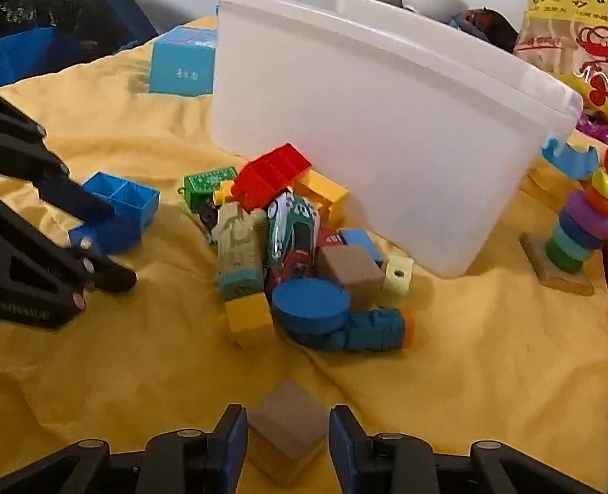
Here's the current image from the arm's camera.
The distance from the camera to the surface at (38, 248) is 161 millimeters.
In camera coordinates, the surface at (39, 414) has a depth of 164 millimeters.
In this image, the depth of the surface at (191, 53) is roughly 426 millimeters.
